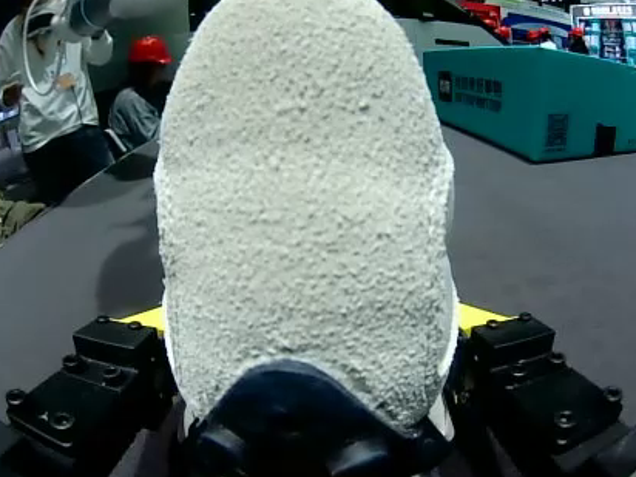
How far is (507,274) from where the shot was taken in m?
0.168

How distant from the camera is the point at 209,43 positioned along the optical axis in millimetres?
56

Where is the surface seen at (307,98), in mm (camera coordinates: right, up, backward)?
(-2, 26, -57)

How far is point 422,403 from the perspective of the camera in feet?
0.205

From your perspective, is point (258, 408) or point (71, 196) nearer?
point (258, 408)

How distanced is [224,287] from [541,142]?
397 mm

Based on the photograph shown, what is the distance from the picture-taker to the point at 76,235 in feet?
0.846

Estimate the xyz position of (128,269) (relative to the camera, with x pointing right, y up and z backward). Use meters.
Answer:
(-0.133, -0.026, -0.205)

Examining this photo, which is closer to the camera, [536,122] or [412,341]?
[412,341]

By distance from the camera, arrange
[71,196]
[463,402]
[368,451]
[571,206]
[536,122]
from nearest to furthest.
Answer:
[368,451]
[463,402]
[571,206]
[536,122]
[71,196]

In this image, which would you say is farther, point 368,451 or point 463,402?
point 463,402

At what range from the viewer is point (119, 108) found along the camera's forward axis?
4.537 feet

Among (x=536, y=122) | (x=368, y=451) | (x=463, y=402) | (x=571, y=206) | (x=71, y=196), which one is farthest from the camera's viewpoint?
(x=71, y=196)

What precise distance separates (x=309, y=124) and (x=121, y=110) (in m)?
1.787

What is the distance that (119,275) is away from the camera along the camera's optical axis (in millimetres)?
197

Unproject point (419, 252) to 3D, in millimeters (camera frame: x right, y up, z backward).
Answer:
(19, -3, -61)

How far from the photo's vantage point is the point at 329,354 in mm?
59

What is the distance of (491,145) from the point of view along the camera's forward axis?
0.400m

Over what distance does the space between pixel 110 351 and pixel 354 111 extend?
0.261 feet

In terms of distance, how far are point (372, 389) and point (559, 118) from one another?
40.3 centimetres

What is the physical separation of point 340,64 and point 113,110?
5.993 feet

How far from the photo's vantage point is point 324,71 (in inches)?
2.21
